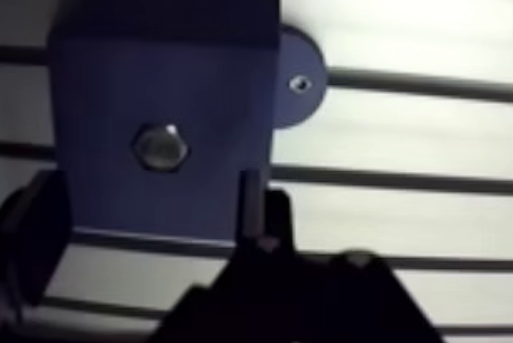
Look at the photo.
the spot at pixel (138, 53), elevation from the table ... 2.7in
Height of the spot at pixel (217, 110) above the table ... 2.8in
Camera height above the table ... 9.9in
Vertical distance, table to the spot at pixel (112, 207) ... 2.8in
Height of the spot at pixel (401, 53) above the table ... 0.0in
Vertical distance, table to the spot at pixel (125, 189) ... 2.8in
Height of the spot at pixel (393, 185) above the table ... 0.0in
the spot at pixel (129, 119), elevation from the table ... 2.8in
